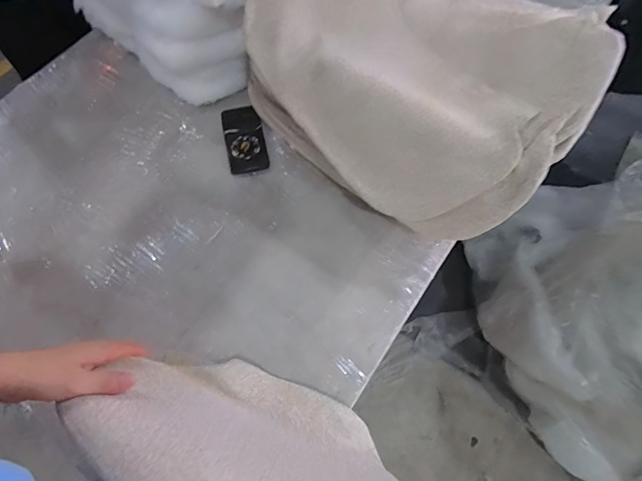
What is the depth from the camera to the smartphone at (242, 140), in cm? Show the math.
Edges: (237, 107), (251, 174)
True size across the line of sight ~ 14.0 cm
Size in pixels = sqrt((251 - 237)**2 + (174 - 107)**2) = 68 px
Focal length ~ 380 px
Depth = focal length * true size / size in pixels = 380 * 14.0 / 68 = 78.2 cm
